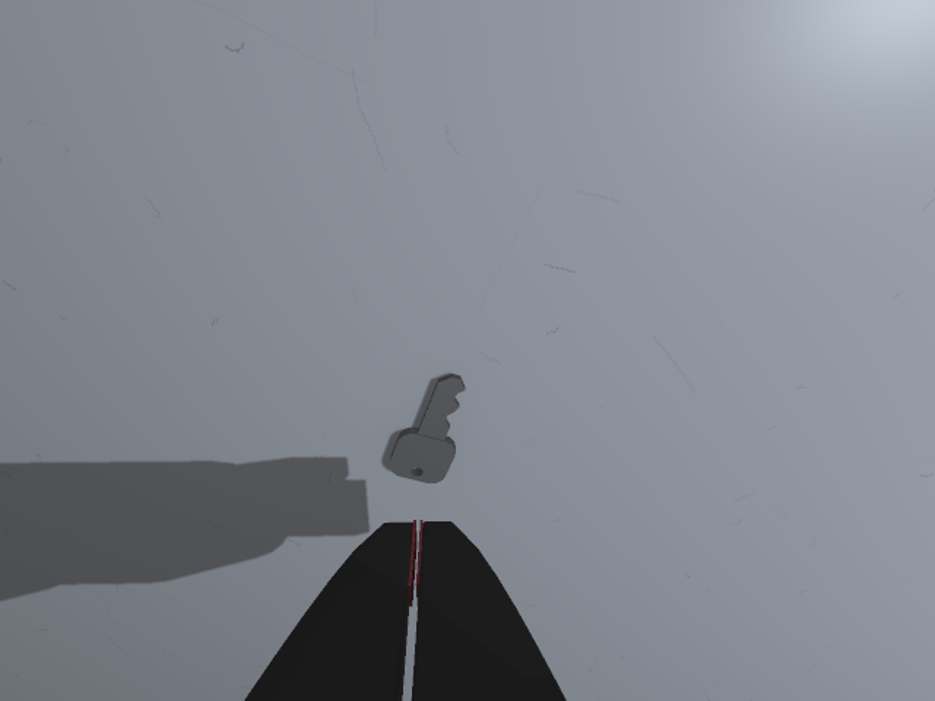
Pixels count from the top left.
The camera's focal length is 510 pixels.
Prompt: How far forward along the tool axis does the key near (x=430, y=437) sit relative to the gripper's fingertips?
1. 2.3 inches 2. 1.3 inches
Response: 2. 1.3 inches

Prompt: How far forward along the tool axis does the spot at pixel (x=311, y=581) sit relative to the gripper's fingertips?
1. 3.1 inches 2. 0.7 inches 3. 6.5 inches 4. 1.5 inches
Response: 4. 1.5 inches

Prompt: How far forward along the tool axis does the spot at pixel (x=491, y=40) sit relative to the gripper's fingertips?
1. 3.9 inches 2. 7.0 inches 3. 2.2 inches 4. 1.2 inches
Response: 4. 1.2 inches

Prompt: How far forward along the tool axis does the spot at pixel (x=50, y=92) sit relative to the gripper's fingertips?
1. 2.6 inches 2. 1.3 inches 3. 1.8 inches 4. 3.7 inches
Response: 2. 1.3 inches

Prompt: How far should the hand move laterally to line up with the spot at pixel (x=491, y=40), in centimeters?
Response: 1.8 centimeters right.

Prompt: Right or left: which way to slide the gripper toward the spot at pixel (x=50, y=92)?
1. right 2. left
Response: 2. left

